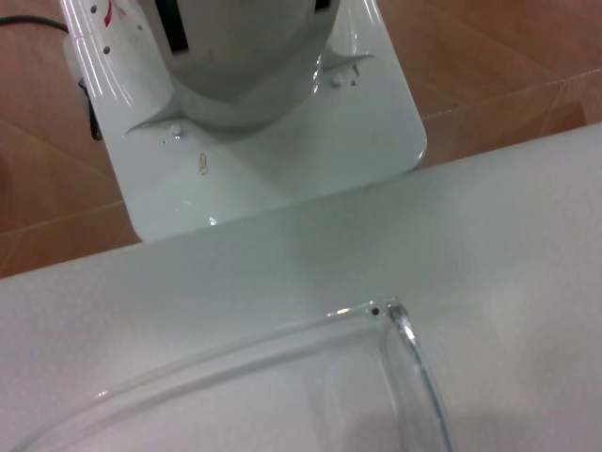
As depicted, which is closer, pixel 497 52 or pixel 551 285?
pixel 551 285

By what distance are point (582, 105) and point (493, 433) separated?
2.380 ft

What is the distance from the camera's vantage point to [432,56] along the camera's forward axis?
0.79 meters

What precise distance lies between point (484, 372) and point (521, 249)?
4.9 centimetres

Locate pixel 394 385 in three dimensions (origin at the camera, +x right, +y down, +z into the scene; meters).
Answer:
(0.032, 0.058, 0.211)

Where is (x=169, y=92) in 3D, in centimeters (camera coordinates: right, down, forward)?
(-13.3, -13.1, 55.5)

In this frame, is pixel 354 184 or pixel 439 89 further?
pixel 439 89

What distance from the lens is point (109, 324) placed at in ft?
0.67

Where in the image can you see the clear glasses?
[395,358]

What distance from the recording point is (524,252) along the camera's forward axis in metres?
0.22

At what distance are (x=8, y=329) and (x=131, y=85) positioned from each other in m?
0.41

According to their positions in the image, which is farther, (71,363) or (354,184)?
(354,184)

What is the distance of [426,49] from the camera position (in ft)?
2.60

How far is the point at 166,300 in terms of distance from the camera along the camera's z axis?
0.21m

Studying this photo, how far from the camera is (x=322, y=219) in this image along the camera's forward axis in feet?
0.71

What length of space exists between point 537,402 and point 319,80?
444 mm

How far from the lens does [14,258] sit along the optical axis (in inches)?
28.34

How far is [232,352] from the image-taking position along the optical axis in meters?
0.21
